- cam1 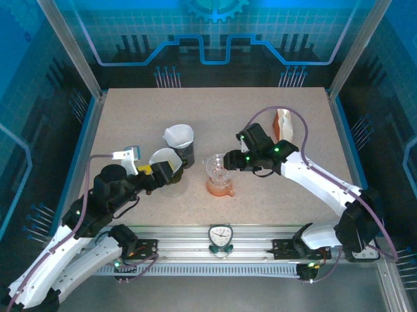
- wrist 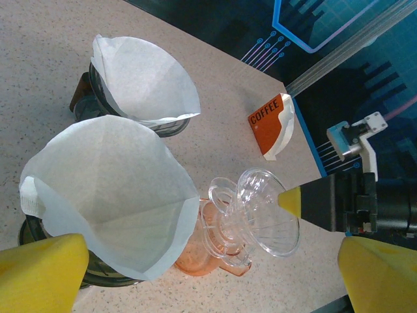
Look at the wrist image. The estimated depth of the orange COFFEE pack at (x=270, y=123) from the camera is 62.1 cm.
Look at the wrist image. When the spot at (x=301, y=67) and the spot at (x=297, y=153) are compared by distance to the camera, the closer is the spot at (x=297, y=153).
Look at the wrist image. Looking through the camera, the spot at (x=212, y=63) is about 69.8 cm away.
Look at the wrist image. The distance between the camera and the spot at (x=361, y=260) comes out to 8.0 cm.
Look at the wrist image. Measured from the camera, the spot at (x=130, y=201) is 20.6 cm away.
